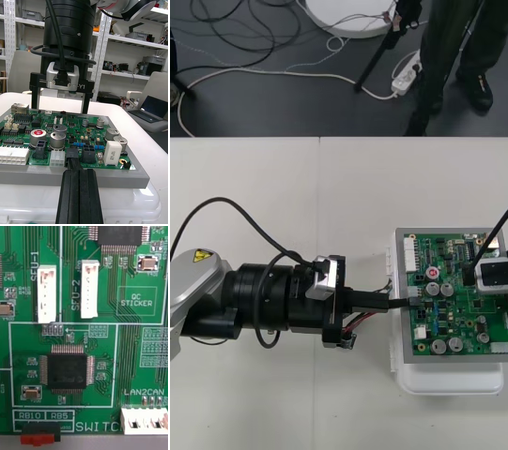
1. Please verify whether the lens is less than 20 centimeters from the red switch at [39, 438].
Yep.
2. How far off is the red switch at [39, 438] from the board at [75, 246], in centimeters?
4.9 centimeters.
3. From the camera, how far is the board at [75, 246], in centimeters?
6.4 centimeters.
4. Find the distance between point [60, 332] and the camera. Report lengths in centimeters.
7.2 centimeters.
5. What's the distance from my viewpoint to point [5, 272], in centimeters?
6.5 centimeters.
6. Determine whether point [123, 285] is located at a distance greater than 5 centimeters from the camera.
Yep.
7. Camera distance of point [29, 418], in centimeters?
8.2 centimeters.
